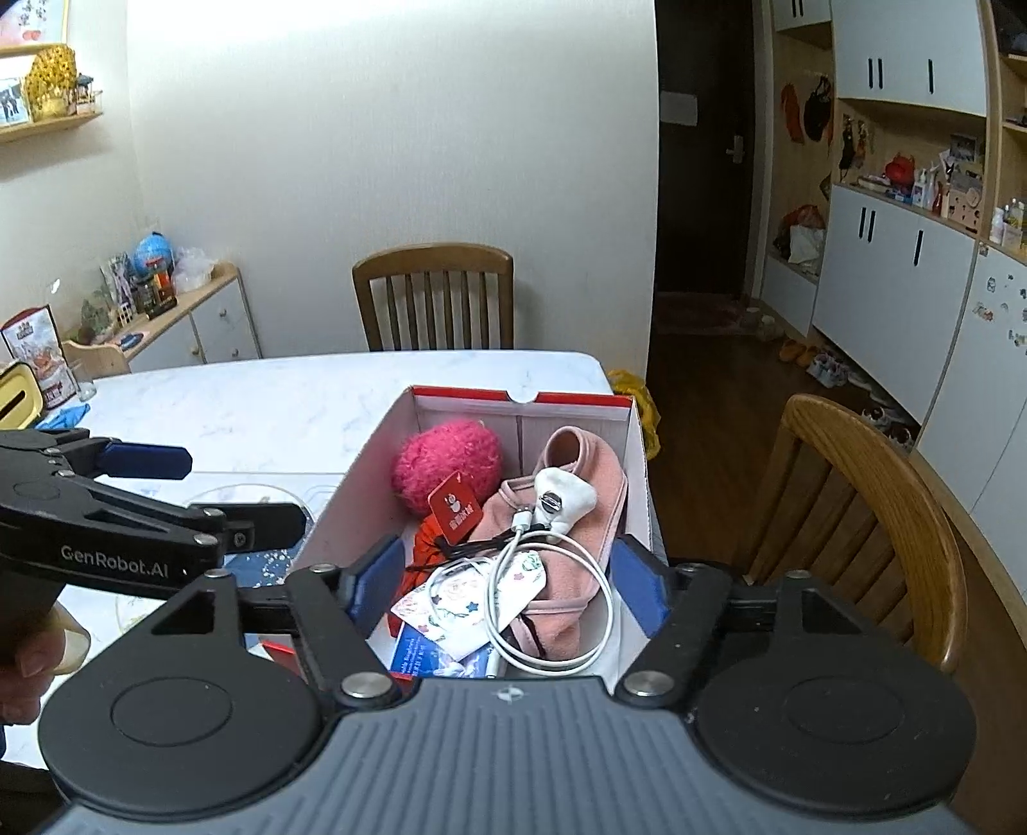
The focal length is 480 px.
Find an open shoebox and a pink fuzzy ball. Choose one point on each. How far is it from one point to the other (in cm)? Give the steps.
Open shoebox: at (638, 476), depth ~ 34.5 cm
Pink fuzzy ball: at (447, 465), depth ~ 37.9 cm
Offset across the image ~ 14.5 cm
Depth offset = 37.9 - 34.5 = 3.4 cm
Straight-line distance = sqrt(offset across the image**2 + depth offset**2) = sqrt(14.5**2 + 3.4**2) = 14.9 cm
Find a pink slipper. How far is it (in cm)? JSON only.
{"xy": [601, 494], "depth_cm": 38.8}
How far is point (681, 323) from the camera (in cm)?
261.8
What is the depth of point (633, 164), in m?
1.139
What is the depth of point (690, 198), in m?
2.558
